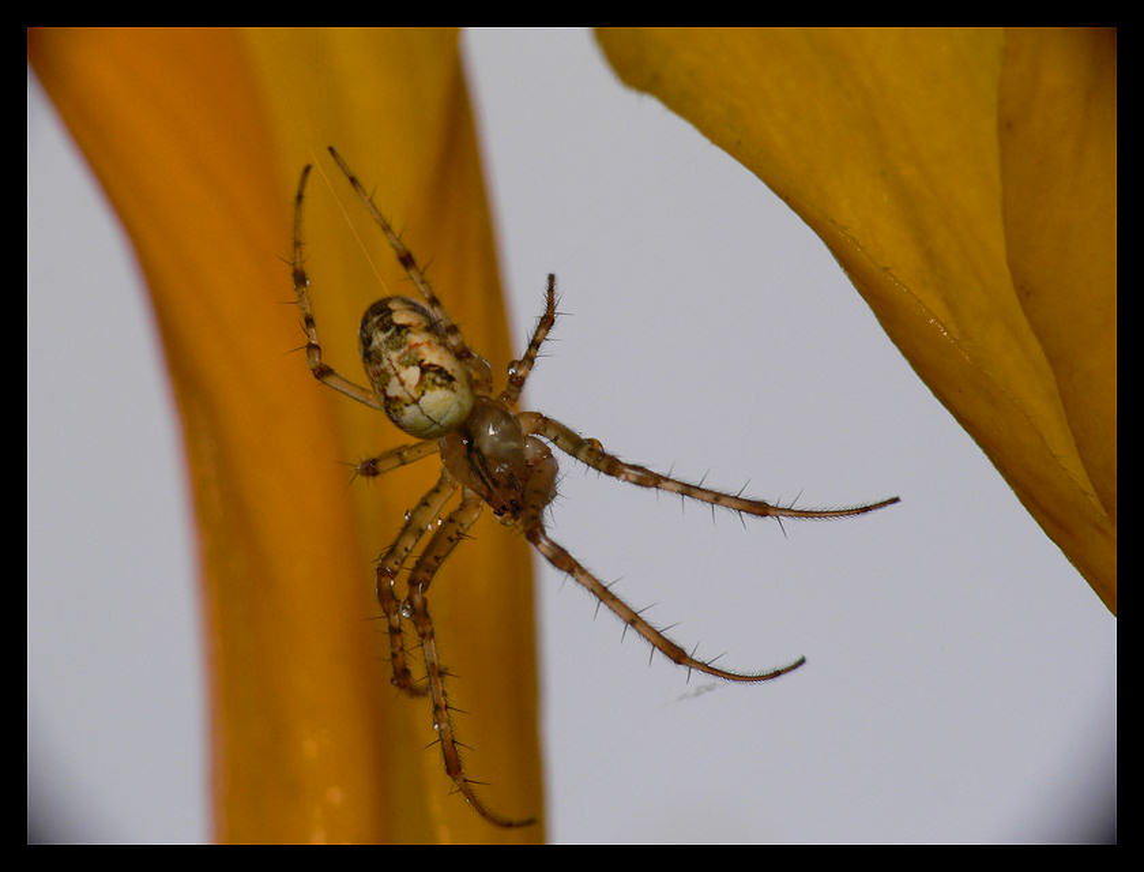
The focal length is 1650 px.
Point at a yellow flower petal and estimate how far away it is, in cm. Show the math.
Location: (300, 433)
Opposite edges: (240, 36), (392, 837)
Span in the image = √((392 − 240)² + (837 − 36)²) = 815 px
True span ≈ 2.1 cm
Depth = focal length × true span / span in the image = 1650 × 2.1 / 815 = 4.3 cm
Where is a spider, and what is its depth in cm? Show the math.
Location: (477, 463)
Opposite edges: (303, 169), (531, 818)
Span in the image = √((531 − 303)² + (818 − 169)²) = 688 px
True span ≈ 1.9 cm
Depth = focal length × true span / span in the image = 1650 × 1.9 / 688 = 4.6 cm
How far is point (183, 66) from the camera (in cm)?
4.1
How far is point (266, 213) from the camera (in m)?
0.042
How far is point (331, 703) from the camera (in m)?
0.041
